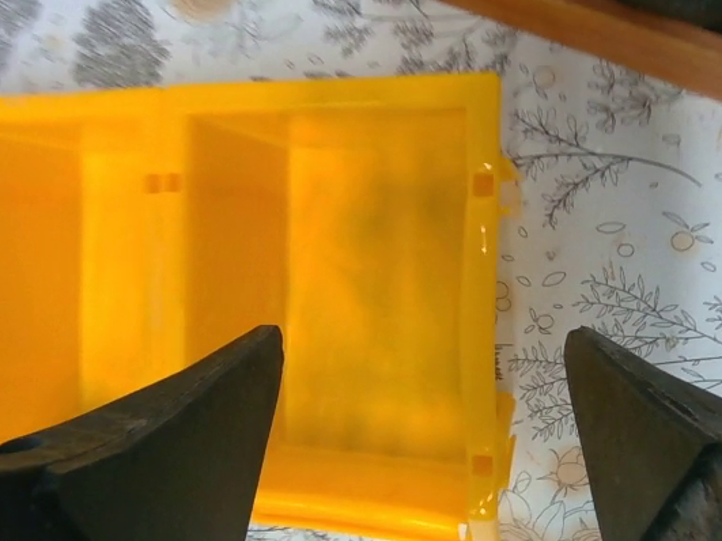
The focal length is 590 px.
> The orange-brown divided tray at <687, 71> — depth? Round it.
Roughly 0.20 m from the viewpoint.
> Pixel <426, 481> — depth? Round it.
Roughly 0.25 m from the viewpoint.
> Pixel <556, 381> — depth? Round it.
Roughly 0.25 m from the viewpoint.
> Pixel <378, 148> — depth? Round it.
Roughly 0.27 m from the viewpoint.
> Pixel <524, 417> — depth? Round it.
Roughly 0.25 m from the viewpoint.
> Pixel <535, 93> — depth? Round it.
Roughly 0.25 m from the viewpoint.
